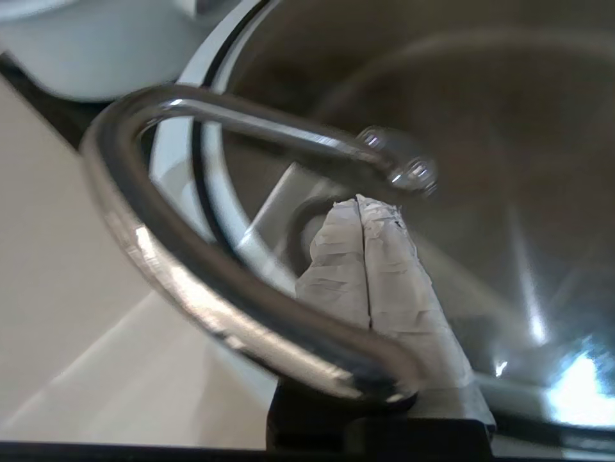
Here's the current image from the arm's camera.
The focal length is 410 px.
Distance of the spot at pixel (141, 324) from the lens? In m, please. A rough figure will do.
about 0.29 metres
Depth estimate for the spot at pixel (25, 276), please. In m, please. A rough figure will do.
about 0.35 metres
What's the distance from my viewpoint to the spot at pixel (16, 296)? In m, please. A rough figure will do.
about 0.34 metres
